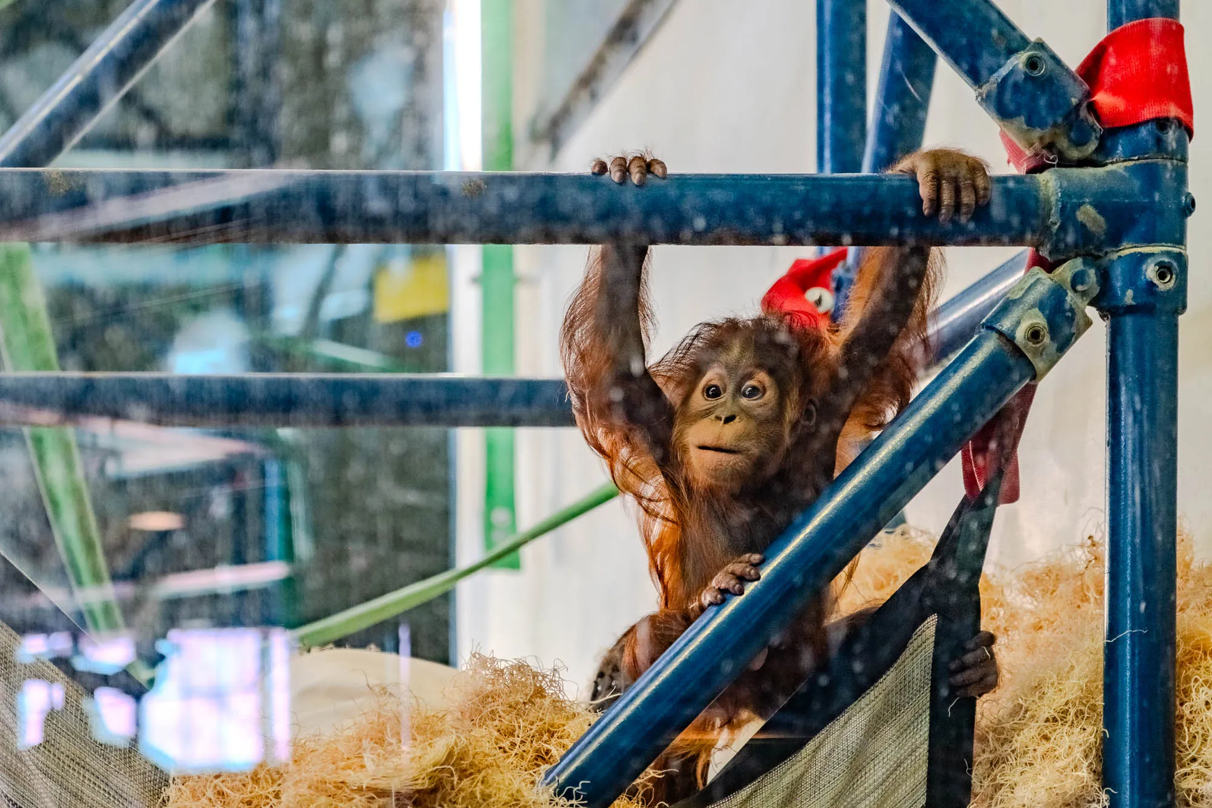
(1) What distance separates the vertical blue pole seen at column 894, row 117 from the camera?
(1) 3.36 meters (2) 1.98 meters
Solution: 2
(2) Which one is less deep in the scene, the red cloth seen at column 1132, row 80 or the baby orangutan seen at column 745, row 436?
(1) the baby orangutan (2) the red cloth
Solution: 2
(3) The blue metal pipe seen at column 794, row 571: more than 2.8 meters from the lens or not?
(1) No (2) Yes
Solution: 1
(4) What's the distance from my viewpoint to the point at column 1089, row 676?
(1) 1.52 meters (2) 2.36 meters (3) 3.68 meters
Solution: 1
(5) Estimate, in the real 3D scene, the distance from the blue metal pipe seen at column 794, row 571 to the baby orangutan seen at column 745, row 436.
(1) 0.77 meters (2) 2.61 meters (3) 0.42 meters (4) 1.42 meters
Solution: 3
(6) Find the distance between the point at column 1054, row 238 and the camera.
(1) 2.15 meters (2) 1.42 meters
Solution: 2
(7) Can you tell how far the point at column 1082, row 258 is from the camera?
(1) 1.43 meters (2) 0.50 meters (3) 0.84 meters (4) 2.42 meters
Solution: 1
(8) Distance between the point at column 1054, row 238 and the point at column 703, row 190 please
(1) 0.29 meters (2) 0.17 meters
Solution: 1
